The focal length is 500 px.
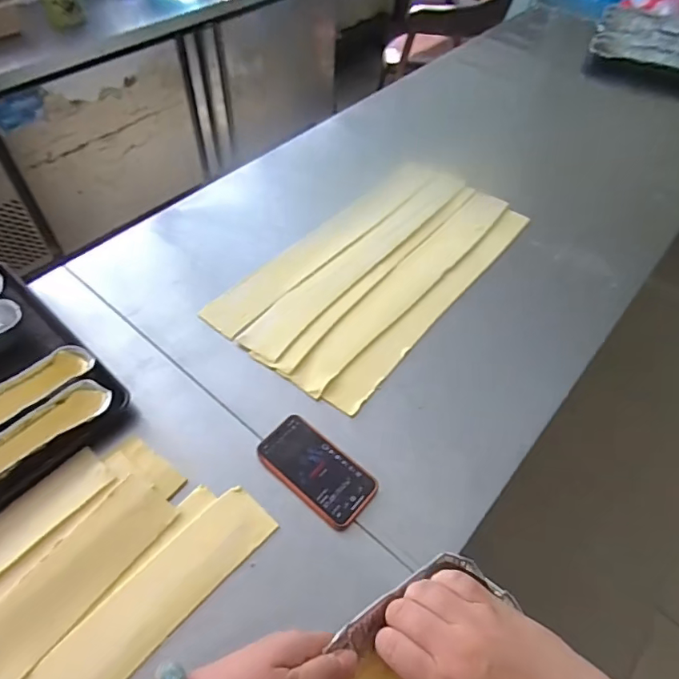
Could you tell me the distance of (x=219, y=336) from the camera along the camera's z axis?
819mm

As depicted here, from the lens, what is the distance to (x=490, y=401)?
0.738m

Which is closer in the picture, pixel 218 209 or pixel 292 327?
pixel 292 327

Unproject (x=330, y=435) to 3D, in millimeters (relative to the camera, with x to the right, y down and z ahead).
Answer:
(-13, 136, 701)

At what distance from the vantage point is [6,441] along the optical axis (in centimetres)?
65.5

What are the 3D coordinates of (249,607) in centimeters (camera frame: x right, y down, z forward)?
(-10.4, 31.0, 57.4)

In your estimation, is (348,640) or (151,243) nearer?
(348,640)

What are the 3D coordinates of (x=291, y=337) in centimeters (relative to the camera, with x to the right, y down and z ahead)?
(-7.8, -0.3, 81.1)

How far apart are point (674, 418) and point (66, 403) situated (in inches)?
89.78

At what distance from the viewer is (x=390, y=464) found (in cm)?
68.1

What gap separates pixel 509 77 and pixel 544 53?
159 mm

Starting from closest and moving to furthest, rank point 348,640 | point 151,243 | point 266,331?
point 348,640, point 266,331, point 151,243

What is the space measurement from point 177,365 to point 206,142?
5.449 ft

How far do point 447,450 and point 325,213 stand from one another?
23.13 inches

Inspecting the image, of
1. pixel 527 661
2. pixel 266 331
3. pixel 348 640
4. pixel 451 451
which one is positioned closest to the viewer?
pixel 527 661

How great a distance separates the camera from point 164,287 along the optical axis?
88.1 centimetres

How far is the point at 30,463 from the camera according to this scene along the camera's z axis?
0.643 meters

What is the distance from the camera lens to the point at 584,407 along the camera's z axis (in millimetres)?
2417

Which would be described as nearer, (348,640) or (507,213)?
(348,640)

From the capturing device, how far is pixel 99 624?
0.555 m

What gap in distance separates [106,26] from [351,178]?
1.396 meters

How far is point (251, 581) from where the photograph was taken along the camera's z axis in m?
0.589

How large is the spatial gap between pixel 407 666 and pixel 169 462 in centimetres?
45.7
